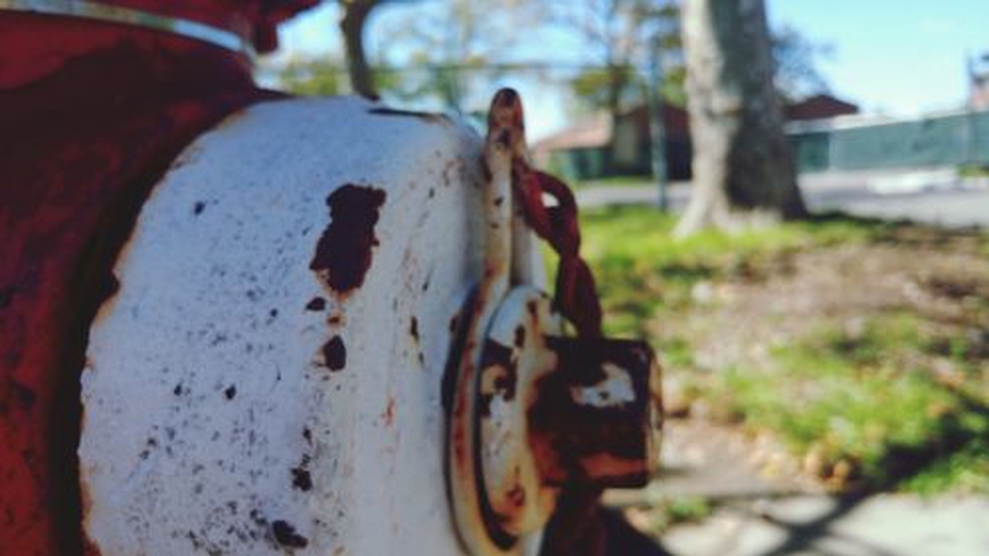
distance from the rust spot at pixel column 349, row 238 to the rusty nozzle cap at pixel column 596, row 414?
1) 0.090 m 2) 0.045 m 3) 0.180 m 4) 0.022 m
1)
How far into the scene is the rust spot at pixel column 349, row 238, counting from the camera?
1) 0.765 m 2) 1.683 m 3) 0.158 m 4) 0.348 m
4)
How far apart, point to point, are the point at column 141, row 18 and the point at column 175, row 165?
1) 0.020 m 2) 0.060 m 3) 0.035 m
2)
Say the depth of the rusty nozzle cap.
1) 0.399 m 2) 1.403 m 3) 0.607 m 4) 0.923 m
1)
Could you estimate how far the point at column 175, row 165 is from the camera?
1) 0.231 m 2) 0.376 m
2)
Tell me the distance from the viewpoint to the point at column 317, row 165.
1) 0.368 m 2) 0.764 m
1)
